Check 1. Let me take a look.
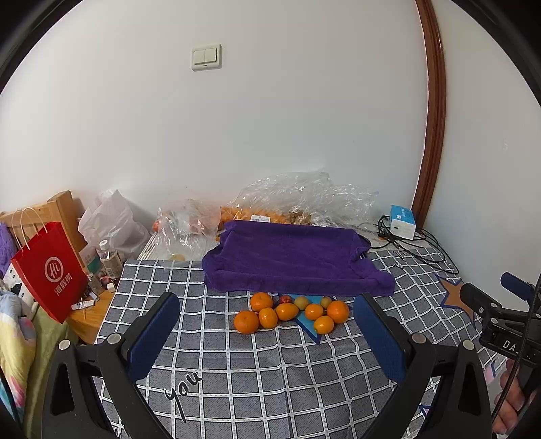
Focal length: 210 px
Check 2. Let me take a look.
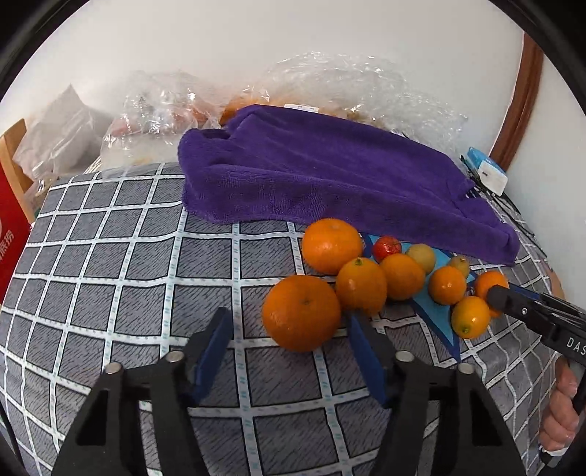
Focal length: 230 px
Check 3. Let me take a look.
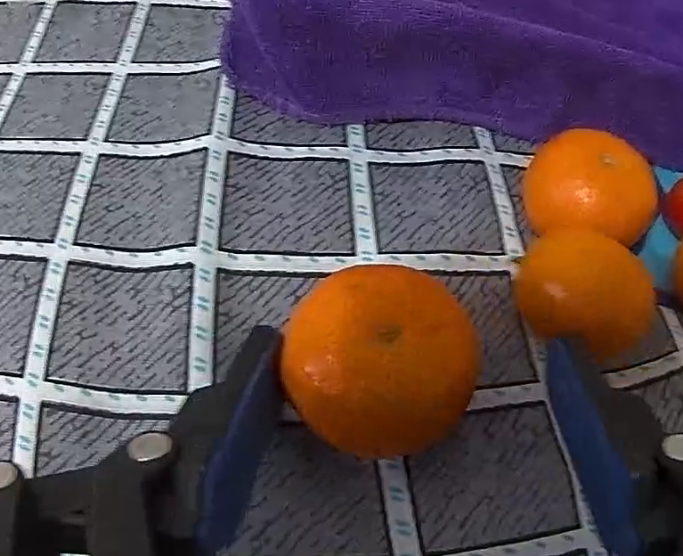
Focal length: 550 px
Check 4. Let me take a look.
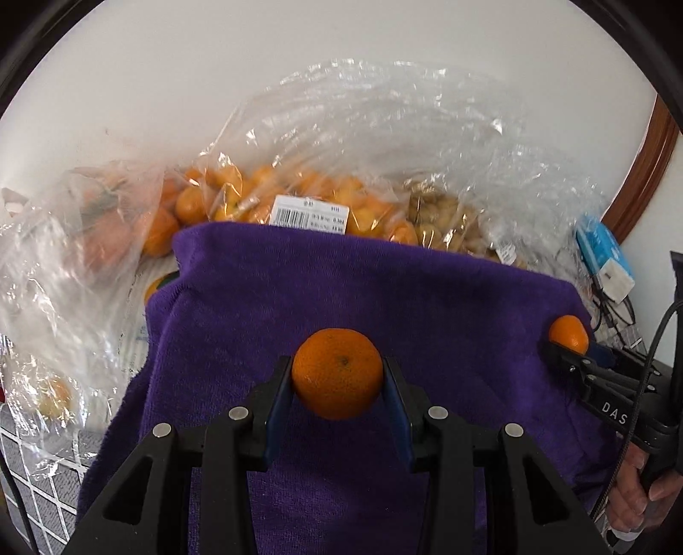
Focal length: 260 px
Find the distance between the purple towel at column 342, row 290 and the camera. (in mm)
Maybe 168mm.
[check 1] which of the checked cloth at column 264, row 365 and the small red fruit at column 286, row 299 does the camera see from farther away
The small red fruit is the more distant one.
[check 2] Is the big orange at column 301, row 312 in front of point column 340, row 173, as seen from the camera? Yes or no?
Yes.
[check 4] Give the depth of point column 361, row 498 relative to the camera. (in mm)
About 102mm.
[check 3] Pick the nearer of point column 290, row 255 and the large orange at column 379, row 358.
Should be the large orange at column 379, row 358.
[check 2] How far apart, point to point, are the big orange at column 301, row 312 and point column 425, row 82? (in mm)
560mm or so.
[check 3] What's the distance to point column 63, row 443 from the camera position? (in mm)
109mm, roughly.
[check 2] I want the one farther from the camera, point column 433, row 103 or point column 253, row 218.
Point column 433, row 103 is more distant.
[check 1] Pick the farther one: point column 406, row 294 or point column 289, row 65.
Point column 289, row 65 is further away.
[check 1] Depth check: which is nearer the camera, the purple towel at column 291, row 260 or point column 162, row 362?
The nearer one is point column 162, row 362.
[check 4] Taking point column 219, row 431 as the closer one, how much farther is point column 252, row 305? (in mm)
80mm farther.
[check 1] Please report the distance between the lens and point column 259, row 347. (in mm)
Looks like 293mm.
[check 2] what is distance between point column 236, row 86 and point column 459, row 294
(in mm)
Best guess: 477mm.
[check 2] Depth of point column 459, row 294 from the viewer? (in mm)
The camera is 129mm from point column 459, row 294.
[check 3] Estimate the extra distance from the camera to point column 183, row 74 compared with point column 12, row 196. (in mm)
It's 31mm deeper.
